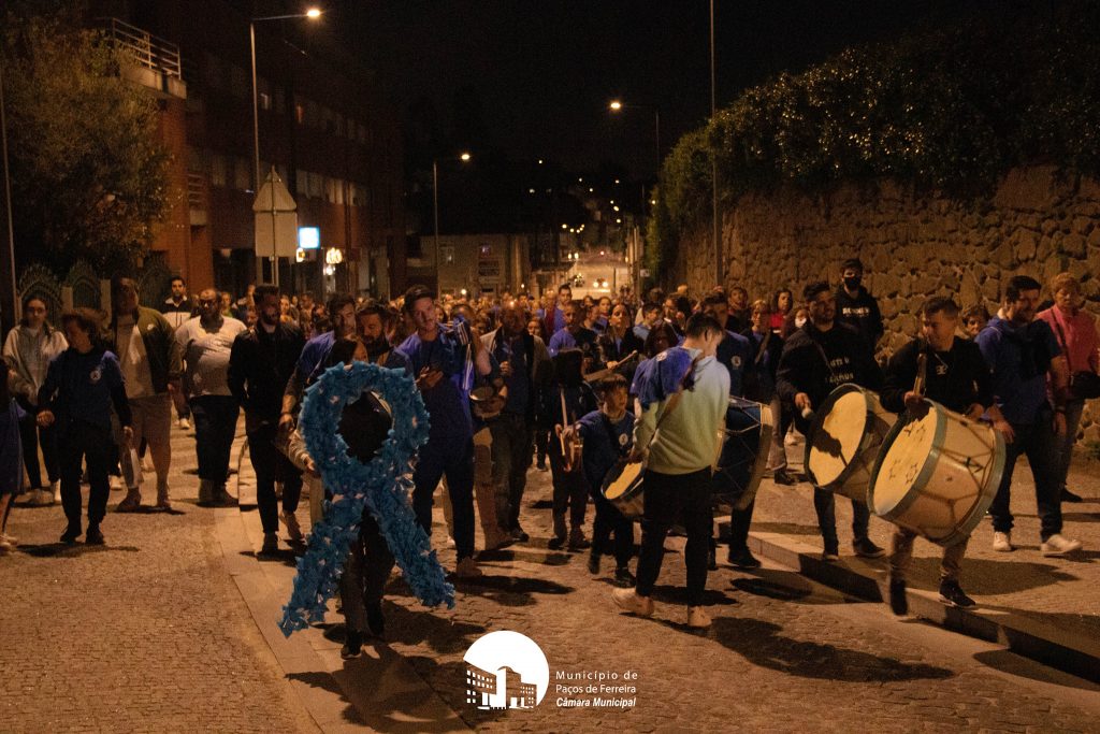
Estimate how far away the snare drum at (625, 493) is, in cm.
809.4
